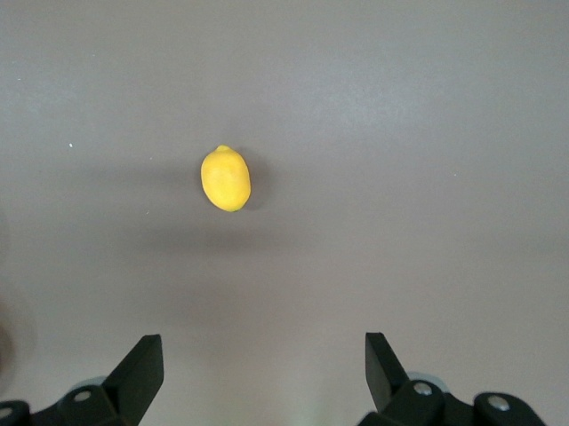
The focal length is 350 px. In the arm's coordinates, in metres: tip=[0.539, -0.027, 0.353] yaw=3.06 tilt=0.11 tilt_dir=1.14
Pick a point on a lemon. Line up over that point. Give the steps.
Lemon: pixel (226, 182)
Where the gripper would land: (286, 201)
Gap right in the picture ~ -0.076 m
Gap up in the picture ~ 0.037 m
Picture right, in the arm's axes = (cos(yaw), sin(yaw)) = (cos(3.06), sin(3.06)) = (-0.997, 0.082)
Picture up, in the arm's axes = (-sin(yaw), cos(yaw)) = (-0.082, -0.997)
Move = gap right * picture right + gap up * picture up = -0.076 * (-0.997, 0.082) + 0.037 * (-0.082, -0.997) = (0.073, -0.043) m
New position = tip + move = (0.539, -0.027) + (0.073, -0.043) = (0.612, -0.070) m
Distance to move = sqrt(0.073**2 + (-0.043)**2) = 0.085 m
Already lined up (within 0.02 m)? 0.085 >= 0.02, so no
